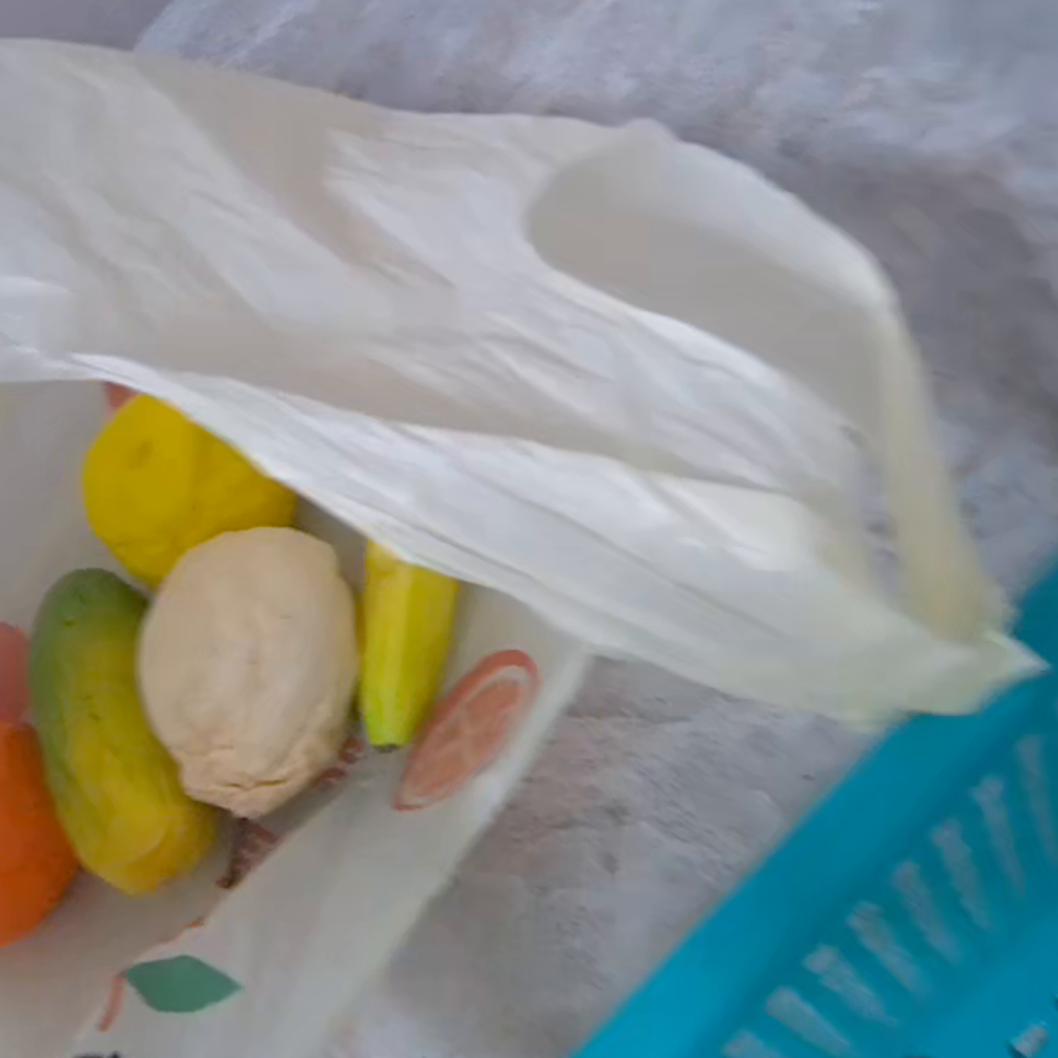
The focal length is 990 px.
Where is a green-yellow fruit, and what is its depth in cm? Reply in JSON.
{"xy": [140, 832], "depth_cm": 30.5}
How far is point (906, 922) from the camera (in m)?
0.197
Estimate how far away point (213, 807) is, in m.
0.317
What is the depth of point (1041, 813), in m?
0.206
